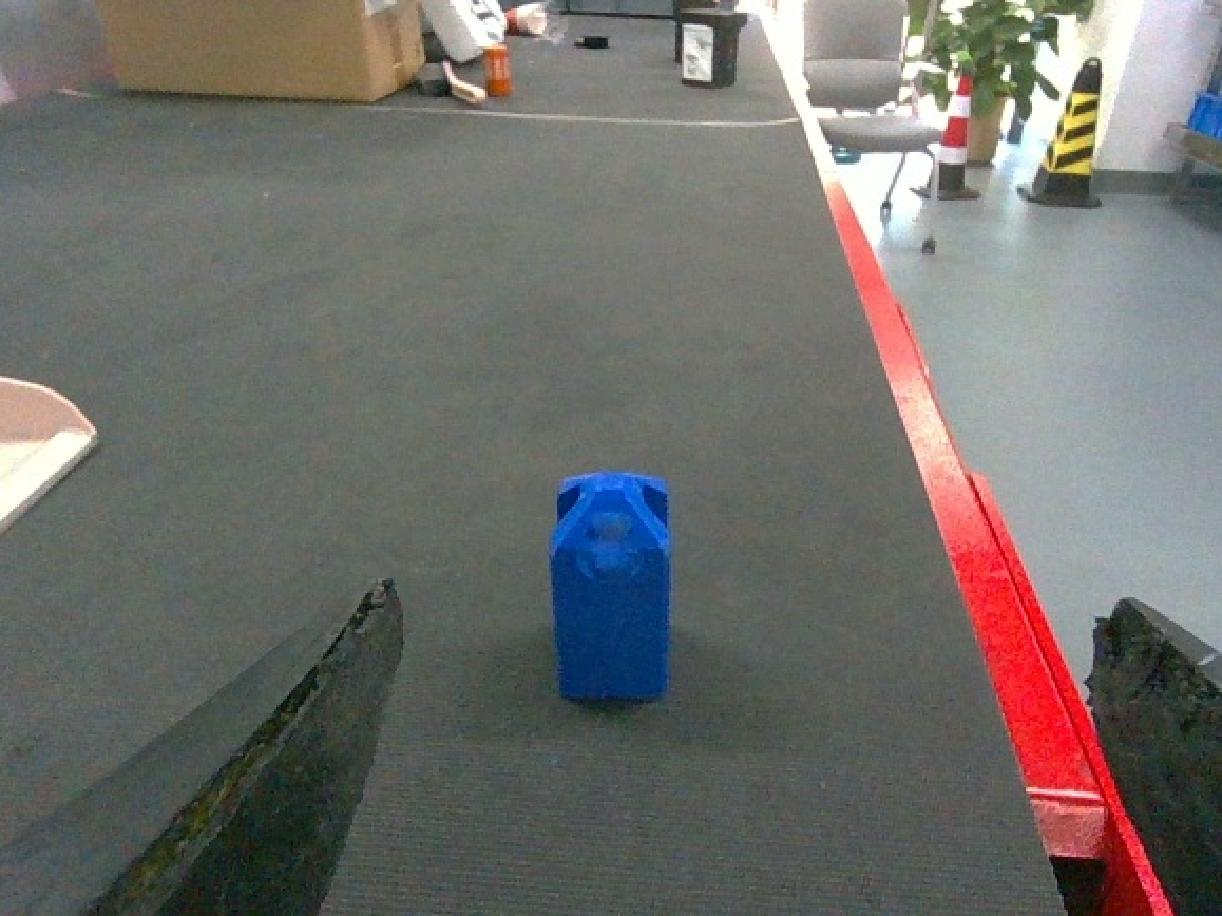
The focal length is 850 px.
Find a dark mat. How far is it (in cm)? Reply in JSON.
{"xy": [399, 323], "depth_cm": 68.3}
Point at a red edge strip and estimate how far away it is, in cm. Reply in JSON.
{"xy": [927, 471], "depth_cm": 51.2}
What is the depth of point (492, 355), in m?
0.64
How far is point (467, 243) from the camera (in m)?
0.85
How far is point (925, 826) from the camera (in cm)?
30.5
